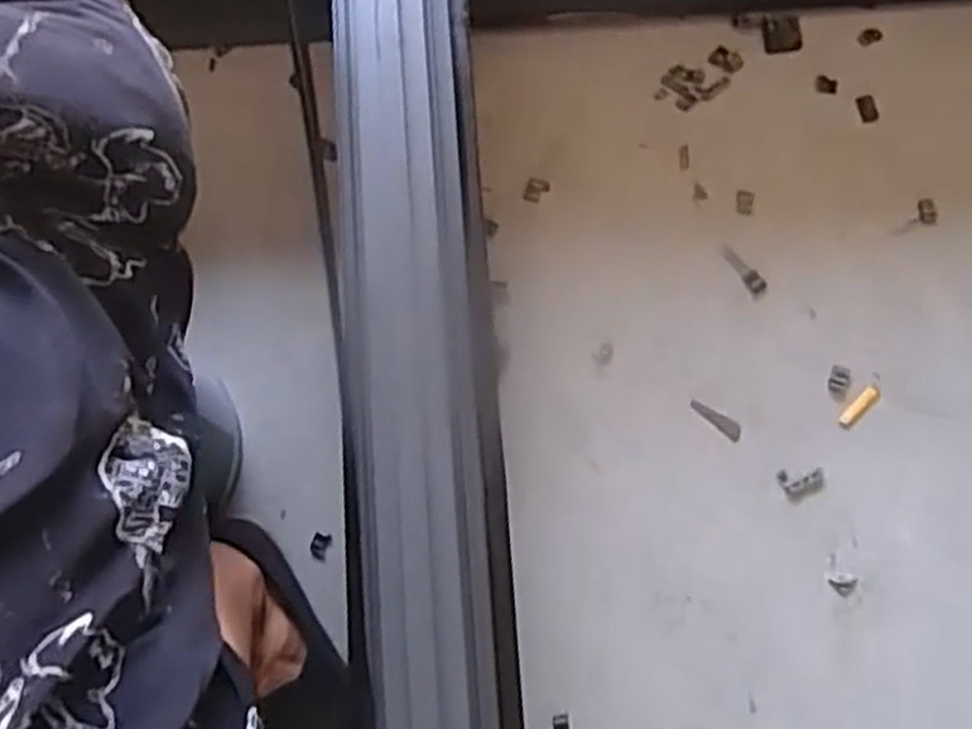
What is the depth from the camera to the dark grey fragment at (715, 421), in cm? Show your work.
Edge pixels: (692, 399), (740, 439)
True size across the line of sight ≈ 4.5 cm
Size in the image = sqrt((740 - 692)^2 + (439 - 399)^2) = 62 px
Focal length ≈ 890 px
Depth = focal length * true size / size in the image = 890 * 4.5 / 62 = 64.6 cm
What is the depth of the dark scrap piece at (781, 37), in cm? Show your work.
Edge pixels: (761, 35), (802, 35)
True size across the line of sight ≈ 3.2 cm
Size in the image = 802 - 761 = 41 px
Depth = focal length * true size / size in the image = 890 * 3.2 / 41 = 69.5 cm
